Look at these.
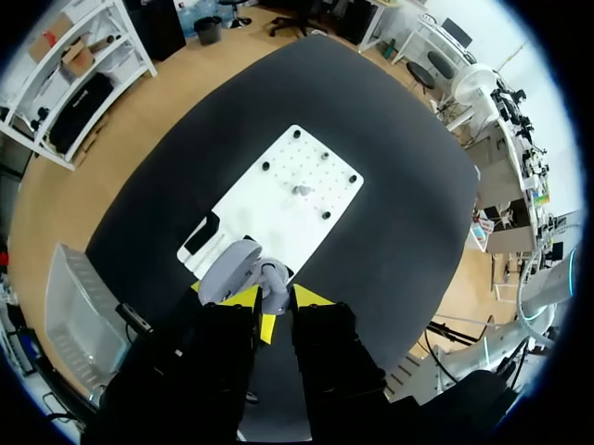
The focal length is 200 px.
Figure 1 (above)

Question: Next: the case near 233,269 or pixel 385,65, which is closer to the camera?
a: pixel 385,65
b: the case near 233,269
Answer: b: the case near 233,269

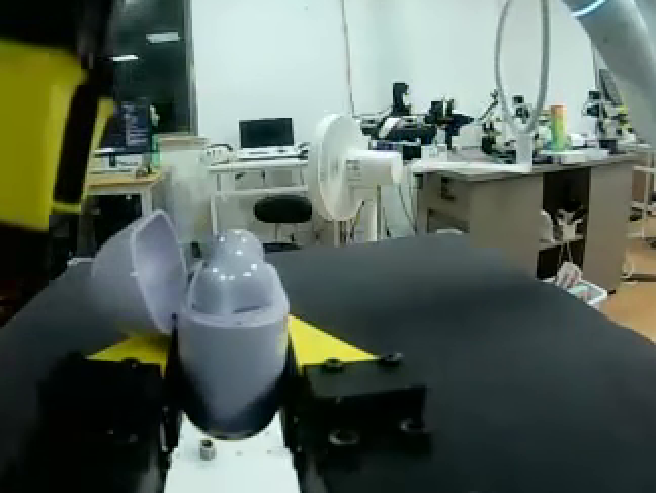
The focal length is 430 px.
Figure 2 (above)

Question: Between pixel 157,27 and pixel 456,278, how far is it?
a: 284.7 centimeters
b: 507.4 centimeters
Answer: a: 284.7 centimeters

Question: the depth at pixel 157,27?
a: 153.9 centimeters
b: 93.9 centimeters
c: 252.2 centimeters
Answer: c: 252.2 centimeters

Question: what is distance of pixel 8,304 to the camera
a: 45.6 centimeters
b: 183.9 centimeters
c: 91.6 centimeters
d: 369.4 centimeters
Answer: b: 183.9 centimeters

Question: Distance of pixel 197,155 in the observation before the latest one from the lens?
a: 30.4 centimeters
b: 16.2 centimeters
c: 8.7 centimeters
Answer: a: 30.4 centimeters

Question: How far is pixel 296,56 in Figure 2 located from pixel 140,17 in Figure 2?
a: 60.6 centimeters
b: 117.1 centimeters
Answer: b: 117.1 centimeters

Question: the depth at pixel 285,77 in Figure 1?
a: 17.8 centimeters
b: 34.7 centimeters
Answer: b: 34.7 centimeters

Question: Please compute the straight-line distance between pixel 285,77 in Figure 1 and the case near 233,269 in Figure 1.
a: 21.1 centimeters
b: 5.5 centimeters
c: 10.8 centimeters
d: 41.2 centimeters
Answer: d: 41.2 centimeters

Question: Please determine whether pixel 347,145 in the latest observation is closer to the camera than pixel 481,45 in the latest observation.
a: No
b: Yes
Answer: b: Yes

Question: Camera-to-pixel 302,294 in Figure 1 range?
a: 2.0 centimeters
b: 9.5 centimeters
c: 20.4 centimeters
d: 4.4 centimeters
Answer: b: 9.5 centimeters

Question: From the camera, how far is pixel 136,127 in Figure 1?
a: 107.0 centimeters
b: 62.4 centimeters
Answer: a: 107.0 centimeters

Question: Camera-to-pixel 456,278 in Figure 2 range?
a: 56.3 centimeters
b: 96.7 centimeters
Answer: a: 56.3 centimeters

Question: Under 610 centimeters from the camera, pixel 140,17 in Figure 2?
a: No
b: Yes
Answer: b: Yes

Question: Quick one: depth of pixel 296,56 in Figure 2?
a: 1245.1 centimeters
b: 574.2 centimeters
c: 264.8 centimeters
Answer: c: 264.8 centimeters

